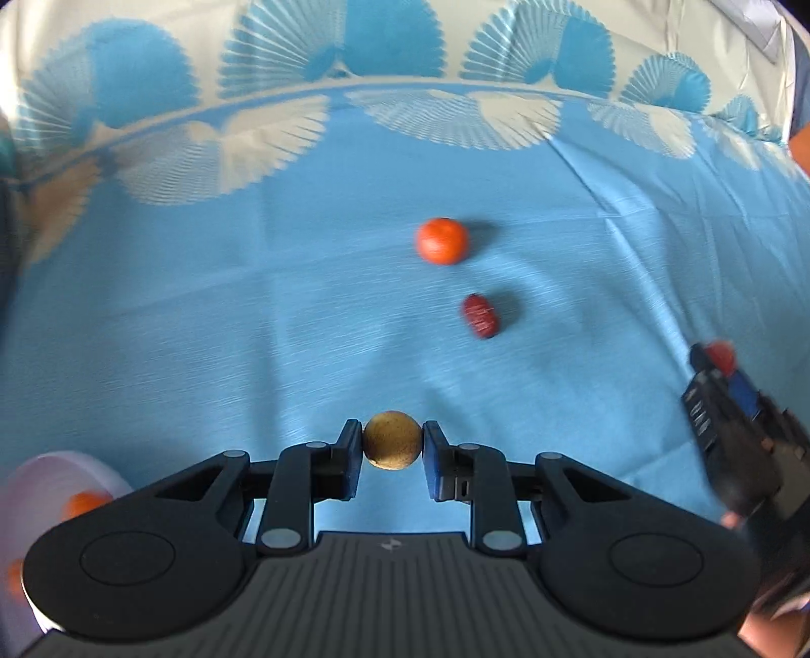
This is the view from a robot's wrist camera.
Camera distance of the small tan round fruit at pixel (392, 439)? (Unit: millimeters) Close to 131 mm.
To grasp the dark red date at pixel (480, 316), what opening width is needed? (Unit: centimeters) Approximately 2.0 cm.
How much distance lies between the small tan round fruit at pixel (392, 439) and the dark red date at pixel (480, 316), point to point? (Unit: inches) I'd say 5.2 in.
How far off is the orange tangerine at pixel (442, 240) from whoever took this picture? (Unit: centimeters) 25.8 cm, roughly.
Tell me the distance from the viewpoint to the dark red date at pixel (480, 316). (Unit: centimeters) Looks like 23.9 cm.
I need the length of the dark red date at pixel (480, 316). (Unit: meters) About 0.031 m, I think.
